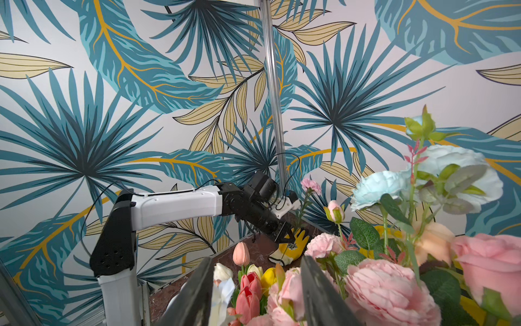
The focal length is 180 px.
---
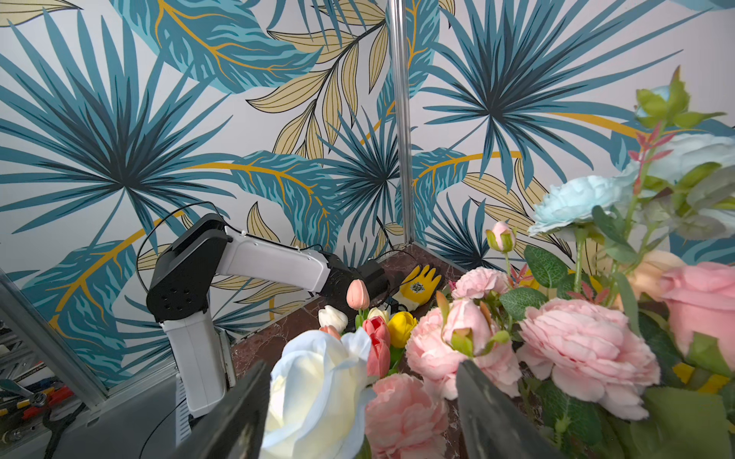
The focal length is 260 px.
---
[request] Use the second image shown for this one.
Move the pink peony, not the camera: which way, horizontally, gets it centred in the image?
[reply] left
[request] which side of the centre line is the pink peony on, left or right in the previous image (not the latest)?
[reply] right
